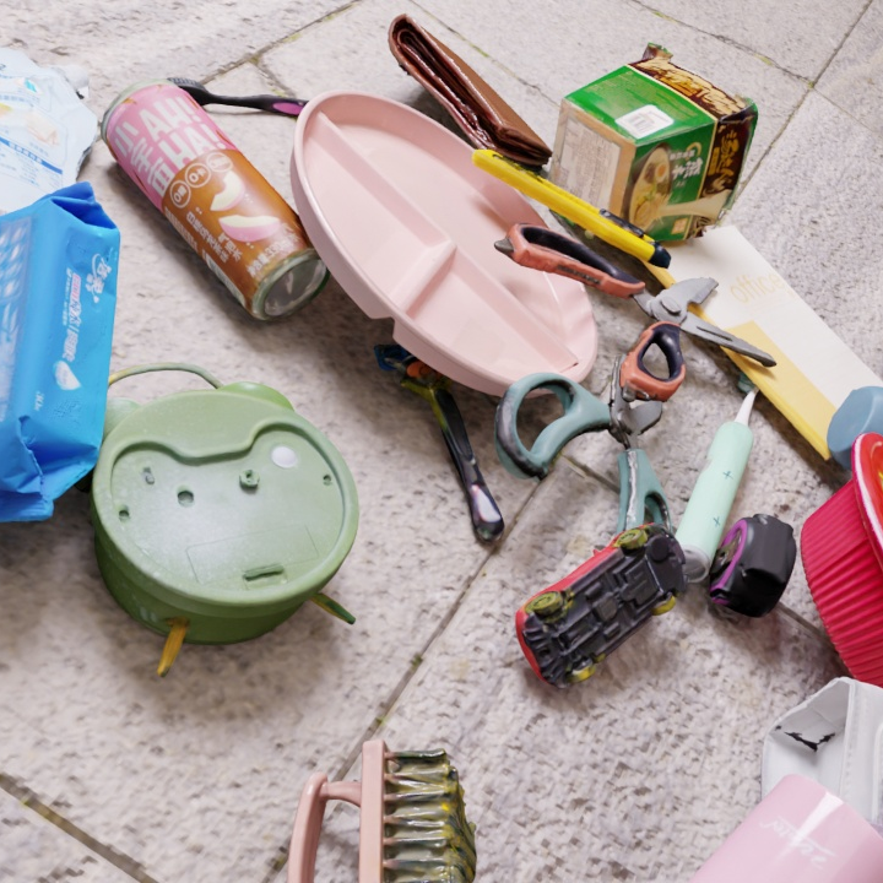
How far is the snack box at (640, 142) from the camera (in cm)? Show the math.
Edge pixels: (565, 98), (736, 191)
True size parallel to the image plane ≈ 14.2 cm
Apparent size = √((736 − 565)² + (191 − 98)²) = 195 px
Focal length ≈ 1130 px
Depth = focal length × true size / apparent size = 1130 × 14.2 / 195 = 82.3 cm
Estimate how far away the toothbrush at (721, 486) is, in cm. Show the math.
Edge pixels: (754, 388), (686, 576)
True size parallel to the image plane ≈ 12.9 cm
Apparent size = √((754 − 686)² + (576 − 388)²) = 200 px
Depth = focal length × true size / apparent size = 1130 × 12.9 / 200 = 72.9 cm
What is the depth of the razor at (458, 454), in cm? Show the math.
Edge pixels: (390, 343), (500, 538)
True size parallel to the image plane ≈ 12.8 cm
Apparent size = √((500 − 390)² + (538 − 343)²) = 224 px
Depth = focal length × true size / apparent size = 1130 × 12.8 / 224 = 64.6 cm
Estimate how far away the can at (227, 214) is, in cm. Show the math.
Edge pixels: (122, 92), (306, 302)
True size parallel to the image plane ≈ 16.0 cm
Apparent size = √((306 − 122)² + (302 − 92)²) = 279 px
Depth = focal length × true size / apparent size = 1130 × 16.0 / 279 = 64.8 cm
